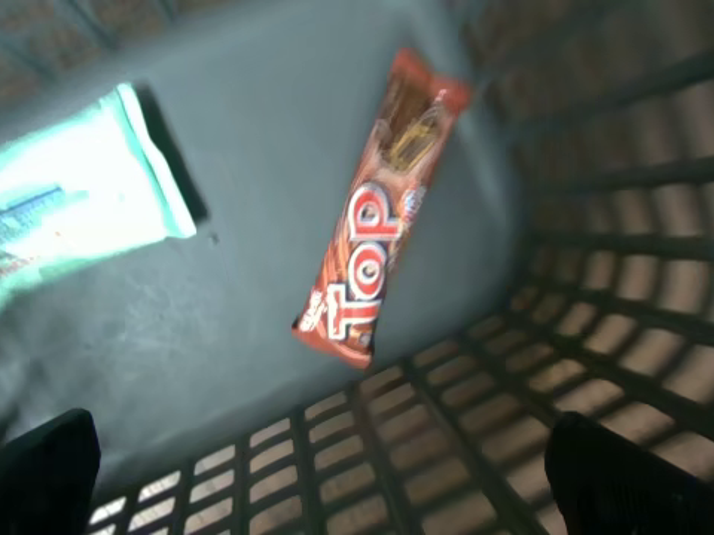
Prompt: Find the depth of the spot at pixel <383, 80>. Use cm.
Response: 28.5

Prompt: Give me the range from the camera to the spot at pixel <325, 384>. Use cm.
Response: 29.8

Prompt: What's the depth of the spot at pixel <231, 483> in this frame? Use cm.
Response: 25.0

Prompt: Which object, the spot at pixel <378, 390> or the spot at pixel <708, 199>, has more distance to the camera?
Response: spot at pixel <378, 390>

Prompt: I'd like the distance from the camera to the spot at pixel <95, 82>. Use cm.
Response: 25.8

